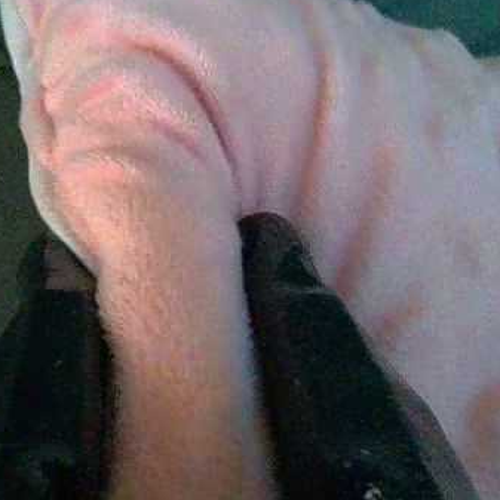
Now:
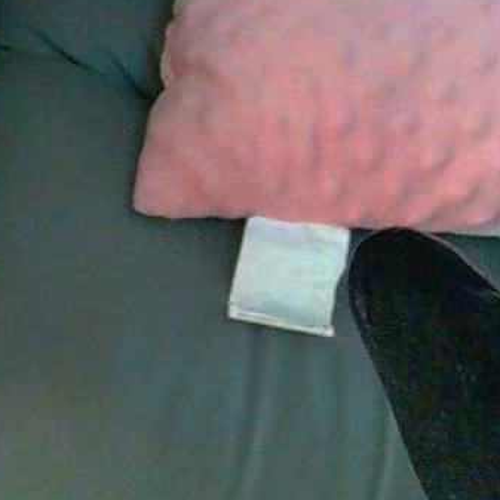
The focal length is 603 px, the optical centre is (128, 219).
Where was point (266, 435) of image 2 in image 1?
out of view
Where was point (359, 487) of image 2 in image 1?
out of view
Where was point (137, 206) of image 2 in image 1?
out of view
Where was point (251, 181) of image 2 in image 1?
out of view
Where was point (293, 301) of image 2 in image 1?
out of view
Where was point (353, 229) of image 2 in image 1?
out of view
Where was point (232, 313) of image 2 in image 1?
out of view
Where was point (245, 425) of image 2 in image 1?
out of view
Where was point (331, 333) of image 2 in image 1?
out of view
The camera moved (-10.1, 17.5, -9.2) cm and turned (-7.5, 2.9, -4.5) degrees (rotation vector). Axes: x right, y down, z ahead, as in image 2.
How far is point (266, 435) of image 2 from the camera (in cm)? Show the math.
Same point in image 1: out of view, so can't triangulate
Estimated depth ≈ 25.3 cm
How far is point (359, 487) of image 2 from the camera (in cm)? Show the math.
Same point in image 1: out of view, so can't triangulate
Estimated depth ≈ 25.8 cm
